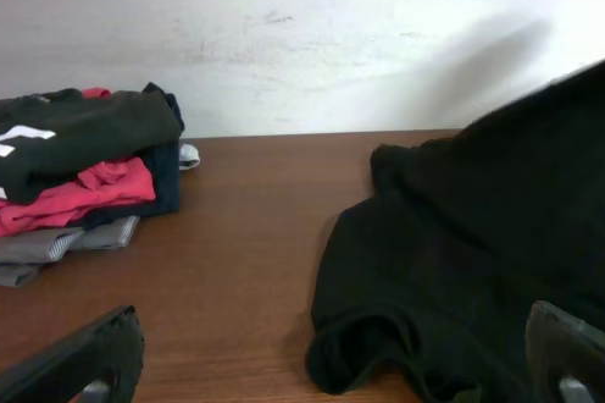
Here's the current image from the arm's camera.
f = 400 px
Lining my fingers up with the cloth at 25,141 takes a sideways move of 273 mm to the left.
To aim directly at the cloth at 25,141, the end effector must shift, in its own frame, down.
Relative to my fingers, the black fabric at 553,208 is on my right.
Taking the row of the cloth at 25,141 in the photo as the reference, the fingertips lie below it.
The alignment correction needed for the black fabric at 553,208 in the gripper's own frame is 218 mm to the right and 125 mm down.
